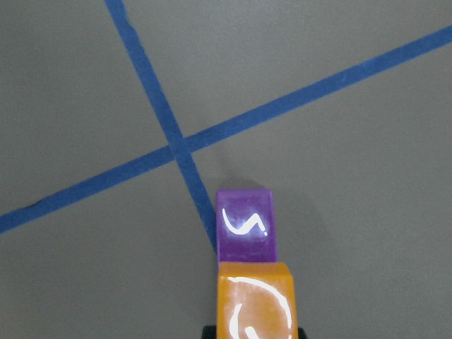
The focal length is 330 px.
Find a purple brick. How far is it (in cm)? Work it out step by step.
Position in the image: (245, 217)
Endpoints: (217, 225), (274, 225)
Size in the image = 274 - 217 = 57 px
Physical size ≈ 3.2 cm
Distance = focal length * physical size / size in the image = 330 * 3.2 / 57 = 18.5 cm
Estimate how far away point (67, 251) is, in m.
0.199
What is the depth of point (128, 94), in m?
0.199
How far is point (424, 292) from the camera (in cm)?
20.3
